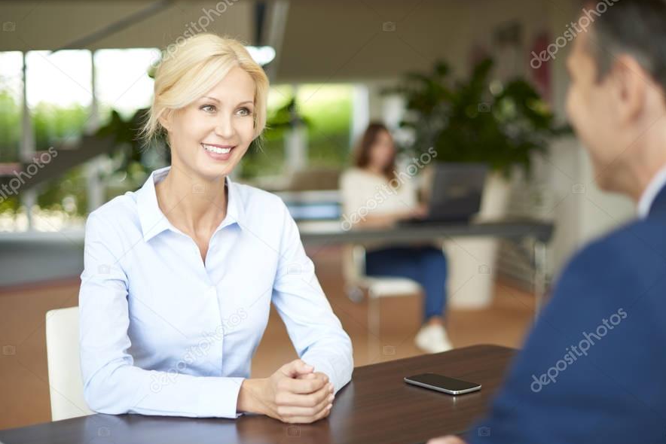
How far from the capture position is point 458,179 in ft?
15.0

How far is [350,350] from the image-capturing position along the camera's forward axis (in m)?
1.72

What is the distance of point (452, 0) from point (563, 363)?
805cm

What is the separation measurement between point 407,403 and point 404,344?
3615 millimetres

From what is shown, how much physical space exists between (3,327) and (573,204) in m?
4.35

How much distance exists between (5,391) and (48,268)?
4252 millimetres

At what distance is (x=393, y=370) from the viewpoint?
1.68m

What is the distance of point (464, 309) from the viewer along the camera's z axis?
6.27 metres

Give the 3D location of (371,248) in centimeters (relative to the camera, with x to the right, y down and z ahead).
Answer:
(24, 17, 500)

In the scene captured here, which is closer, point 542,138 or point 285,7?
point 542,138

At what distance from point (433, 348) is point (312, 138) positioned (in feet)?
27.5

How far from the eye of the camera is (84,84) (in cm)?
819

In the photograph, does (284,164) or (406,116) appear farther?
(284,164)

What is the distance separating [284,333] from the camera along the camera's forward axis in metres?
5.42

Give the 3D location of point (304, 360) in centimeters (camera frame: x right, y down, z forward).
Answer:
(-6, 29, 169)

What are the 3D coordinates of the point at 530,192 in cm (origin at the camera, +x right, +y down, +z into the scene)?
(174, -26, 706)

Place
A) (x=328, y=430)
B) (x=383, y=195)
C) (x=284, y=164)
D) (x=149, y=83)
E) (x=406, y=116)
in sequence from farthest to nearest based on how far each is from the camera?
(x=284, y=164), (x=406, y=116), (x=149, y=83), (x=383, y=195), (x=328, y=430)

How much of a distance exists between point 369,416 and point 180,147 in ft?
2.65

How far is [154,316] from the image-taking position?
1.69 meters

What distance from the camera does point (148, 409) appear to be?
4.65ft

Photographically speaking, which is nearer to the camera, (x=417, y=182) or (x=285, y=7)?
(x=417, y=182)

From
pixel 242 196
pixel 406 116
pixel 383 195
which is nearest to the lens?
pixel 242 196

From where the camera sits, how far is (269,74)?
10.4 metres
